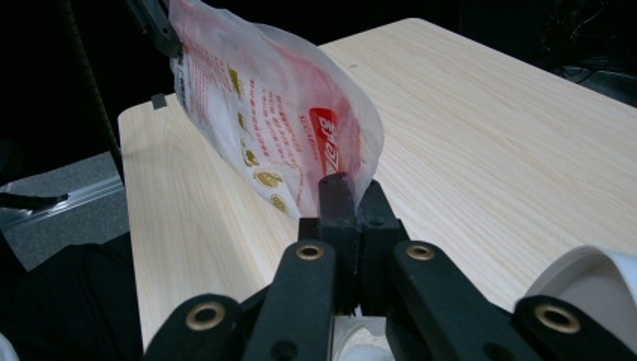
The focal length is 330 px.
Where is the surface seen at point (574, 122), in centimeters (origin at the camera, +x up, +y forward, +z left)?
(7.1, 39.2, -31.2)

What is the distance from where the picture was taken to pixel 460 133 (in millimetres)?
398

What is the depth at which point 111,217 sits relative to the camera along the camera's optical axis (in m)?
1.201

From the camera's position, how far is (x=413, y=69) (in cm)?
51.4

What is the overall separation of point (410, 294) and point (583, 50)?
201.8 centimetres

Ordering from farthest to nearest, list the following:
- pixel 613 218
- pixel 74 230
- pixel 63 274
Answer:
1. pixel 74 230
2. pixel 63 274
3. pixel 613 218

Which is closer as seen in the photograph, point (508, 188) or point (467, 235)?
point (467, 235)

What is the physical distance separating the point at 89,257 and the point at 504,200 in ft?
1.595

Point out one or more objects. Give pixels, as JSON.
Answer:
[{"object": "pouch", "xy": [263, 97]}]

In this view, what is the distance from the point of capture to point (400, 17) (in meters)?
1.373

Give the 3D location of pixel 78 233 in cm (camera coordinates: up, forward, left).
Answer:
(-19.0, 116.3, 85.8)

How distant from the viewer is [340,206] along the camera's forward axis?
0.090 meters

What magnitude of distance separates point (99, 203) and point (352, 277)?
1447mm

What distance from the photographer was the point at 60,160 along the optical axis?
1192 mm

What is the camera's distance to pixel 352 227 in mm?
81

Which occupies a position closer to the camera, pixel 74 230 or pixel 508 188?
pixel 508 188

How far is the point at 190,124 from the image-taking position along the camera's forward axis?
471 millimetres

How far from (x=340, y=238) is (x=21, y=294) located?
466mm
